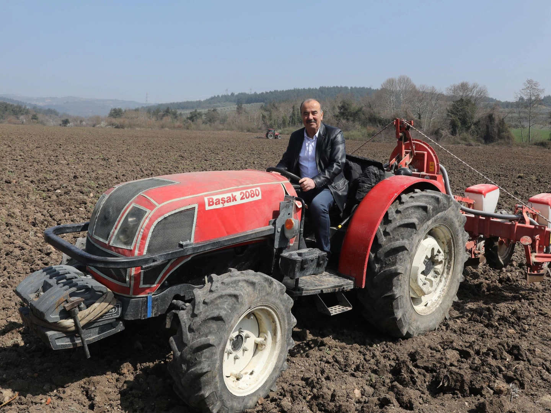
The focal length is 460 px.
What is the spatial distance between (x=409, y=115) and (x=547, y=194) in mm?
30392

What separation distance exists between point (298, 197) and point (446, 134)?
1406 inches

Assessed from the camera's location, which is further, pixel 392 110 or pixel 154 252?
pixel 392 110

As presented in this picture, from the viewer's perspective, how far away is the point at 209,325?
8.75 feet

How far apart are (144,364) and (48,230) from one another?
4.02 ft

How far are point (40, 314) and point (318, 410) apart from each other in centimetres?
186

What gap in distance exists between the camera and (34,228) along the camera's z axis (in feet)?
22.4

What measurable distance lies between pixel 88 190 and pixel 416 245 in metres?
7.44

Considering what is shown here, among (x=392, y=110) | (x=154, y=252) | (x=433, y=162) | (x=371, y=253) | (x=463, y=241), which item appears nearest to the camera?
(x=154, y=252)

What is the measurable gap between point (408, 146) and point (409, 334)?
8.21ft

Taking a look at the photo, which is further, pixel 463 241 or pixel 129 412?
pixel 463 241

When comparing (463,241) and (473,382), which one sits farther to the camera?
(463,241)

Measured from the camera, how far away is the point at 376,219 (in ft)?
12.1

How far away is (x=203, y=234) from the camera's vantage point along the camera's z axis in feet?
10.3

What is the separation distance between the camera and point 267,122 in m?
70.1

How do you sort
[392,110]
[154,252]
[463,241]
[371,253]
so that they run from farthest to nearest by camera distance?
1. [392,110]
2. [463,241]
3. [371,253]
4. [154,252]

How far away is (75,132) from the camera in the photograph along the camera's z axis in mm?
34370

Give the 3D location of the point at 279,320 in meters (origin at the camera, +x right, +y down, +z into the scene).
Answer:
(0.03, 0.78, 3.14)

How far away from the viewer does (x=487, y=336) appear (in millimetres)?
4092

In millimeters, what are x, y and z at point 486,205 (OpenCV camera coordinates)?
(2511, -16, 5419)

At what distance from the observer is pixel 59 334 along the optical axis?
282cm

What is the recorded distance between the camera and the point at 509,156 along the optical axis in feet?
76.1

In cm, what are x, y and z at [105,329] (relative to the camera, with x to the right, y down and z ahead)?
(-107, 78, 295)
